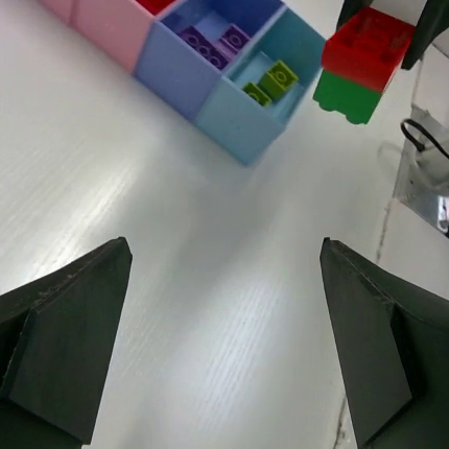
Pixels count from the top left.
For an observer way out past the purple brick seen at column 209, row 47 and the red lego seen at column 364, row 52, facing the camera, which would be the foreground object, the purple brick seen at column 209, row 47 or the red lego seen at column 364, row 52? the purple brick
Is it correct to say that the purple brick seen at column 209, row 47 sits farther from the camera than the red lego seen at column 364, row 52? yes
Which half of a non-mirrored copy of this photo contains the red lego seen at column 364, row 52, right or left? right
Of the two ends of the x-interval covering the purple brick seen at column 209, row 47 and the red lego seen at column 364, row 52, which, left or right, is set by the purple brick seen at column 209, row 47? left
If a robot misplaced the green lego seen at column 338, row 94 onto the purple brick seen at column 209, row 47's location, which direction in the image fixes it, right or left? right
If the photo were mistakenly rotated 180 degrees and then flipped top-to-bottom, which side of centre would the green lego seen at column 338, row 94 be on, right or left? left
